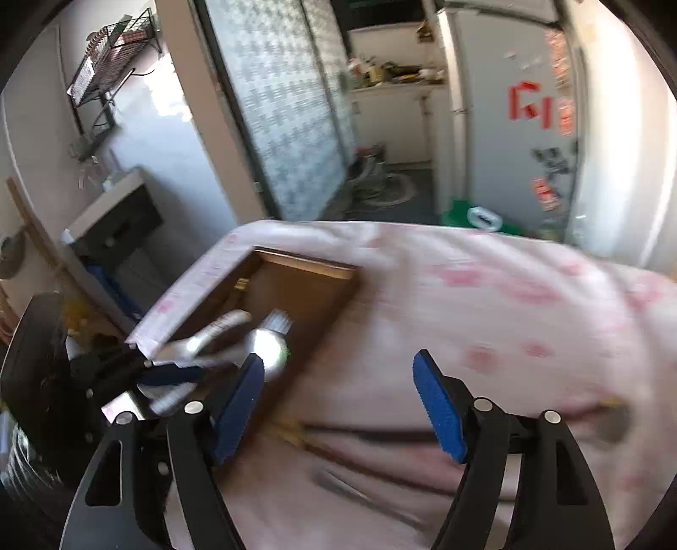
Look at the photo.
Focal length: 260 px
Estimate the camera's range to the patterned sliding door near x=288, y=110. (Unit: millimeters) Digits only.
969
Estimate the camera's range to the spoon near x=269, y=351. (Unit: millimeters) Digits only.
221
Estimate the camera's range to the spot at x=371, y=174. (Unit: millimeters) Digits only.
1559
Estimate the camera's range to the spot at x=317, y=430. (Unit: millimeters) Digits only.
192
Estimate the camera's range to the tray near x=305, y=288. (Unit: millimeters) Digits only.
308
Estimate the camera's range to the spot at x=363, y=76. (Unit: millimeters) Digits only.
1504
